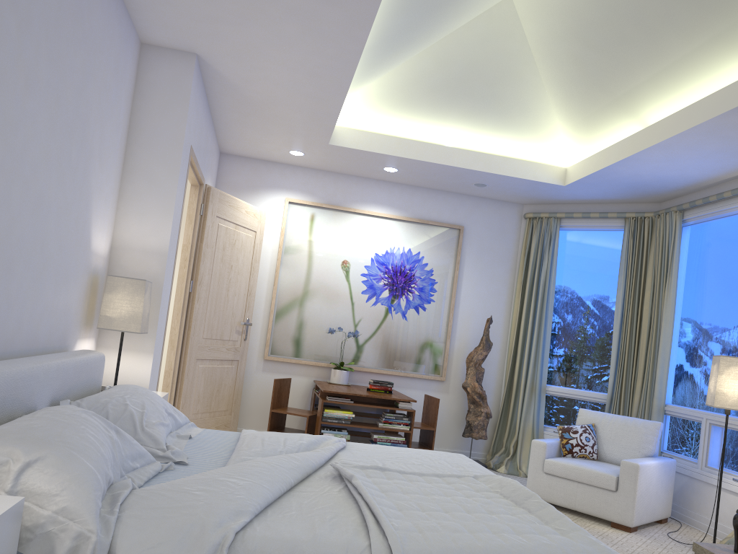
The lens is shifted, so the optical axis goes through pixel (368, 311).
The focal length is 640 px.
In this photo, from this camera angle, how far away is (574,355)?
580 centimetres

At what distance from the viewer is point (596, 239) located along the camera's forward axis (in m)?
5.80

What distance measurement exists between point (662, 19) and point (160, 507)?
3611 mm

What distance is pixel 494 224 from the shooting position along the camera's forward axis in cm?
609

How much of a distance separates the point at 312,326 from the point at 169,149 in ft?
8.23

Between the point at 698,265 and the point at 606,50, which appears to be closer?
the point at 606,50

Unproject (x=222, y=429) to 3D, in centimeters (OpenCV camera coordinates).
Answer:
(-121, 98, 528)

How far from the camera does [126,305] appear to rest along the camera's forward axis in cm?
319

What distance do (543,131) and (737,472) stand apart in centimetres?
288

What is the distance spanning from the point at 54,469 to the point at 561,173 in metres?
4.74

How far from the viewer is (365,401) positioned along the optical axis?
513 centimetres

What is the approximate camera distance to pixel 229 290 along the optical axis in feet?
17.0

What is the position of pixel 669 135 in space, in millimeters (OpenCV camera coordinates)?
(1860, -1086, 3955)

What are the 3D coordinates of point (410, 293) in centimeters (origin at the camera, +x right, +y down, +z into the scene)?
(38, -16, 592)

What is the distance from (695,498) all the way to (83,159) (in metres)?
4.48

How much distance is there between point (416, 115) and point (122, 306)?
290 centimetres

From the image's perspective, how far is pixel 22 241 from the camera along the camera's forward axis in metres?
2.25

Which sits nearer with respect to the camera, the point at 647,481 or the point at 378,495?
the point at 378,495

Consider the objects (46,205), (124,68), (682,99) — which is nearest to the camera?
(46,205)

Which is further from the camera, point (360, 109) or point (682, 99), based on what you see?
point (360, 109)

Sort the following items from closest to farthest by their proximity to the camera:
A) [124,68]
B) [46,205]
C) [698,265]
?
1. [46,205]
2. [124,68]
3. [698,265]

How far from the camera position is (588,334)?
18.9 feet

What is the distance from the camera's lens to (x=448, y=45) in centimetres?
453
